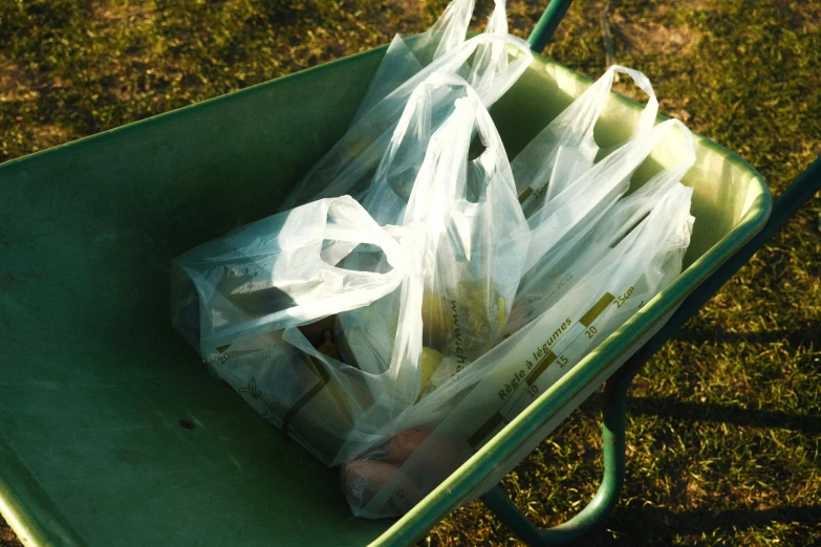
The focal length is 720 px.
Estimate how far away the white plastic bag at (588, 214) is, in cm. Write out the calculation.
Opposite edges: (503, 330), (693, 146)
Actual span ≈ 35.6 cm
Span in the image = √((693 − 503)² + (330 − 146)²) = 264 px
Distance = focal length × actual span / span in the image = 720 × 35.6 / 264 = 97.1 cm
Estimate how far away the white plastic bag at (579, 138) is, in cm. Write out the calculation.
Opposite edges: (515, 184), (651, 84)
Actual span ≈ 24.4 cm
Span in the image = √((651 − 515)² + (184 − 84)²) = 169 px
Distance = focal length × actual span / span in the image = 720 × 24.4 / 169 = 104.0 cm
